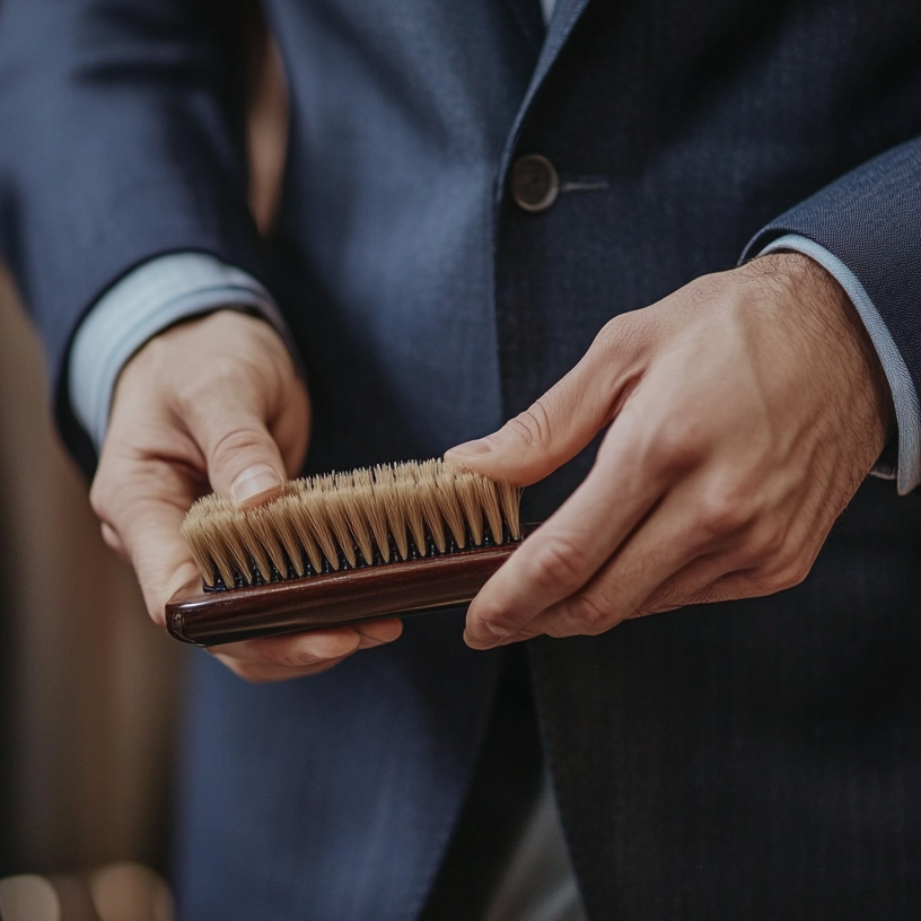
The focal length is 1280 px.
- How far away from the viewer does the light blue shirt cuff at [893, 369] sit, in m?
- around 0.401 m
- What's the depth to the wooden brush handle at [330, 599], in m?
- around 0.396 m
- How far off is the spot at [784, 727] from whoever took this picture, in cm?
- around 47.9 cm
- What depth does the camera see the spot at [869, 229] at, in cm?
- around 40.1 cm
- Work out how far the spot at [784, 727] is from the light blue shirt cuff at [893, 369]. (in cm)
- around 15.0 cm
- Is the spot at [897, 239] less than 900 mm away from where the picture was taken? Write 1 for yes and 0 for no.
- 1
